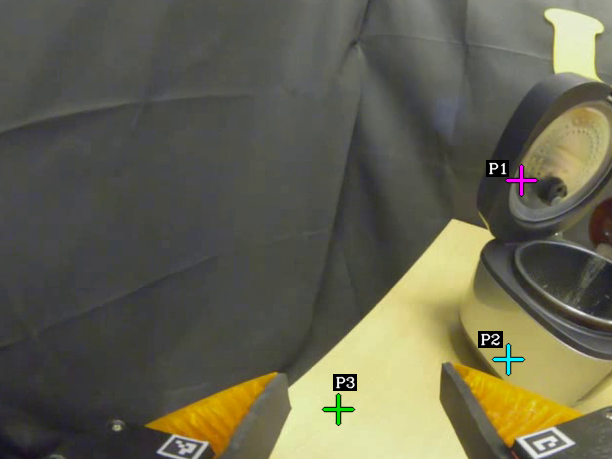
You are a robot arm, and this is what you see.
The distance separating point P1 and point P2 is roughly 0.25 m.
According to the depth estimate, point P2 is 0.29 m from the camera.
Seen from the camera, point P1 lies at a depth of 0.31 m.
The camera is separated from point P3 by 0.31 m.
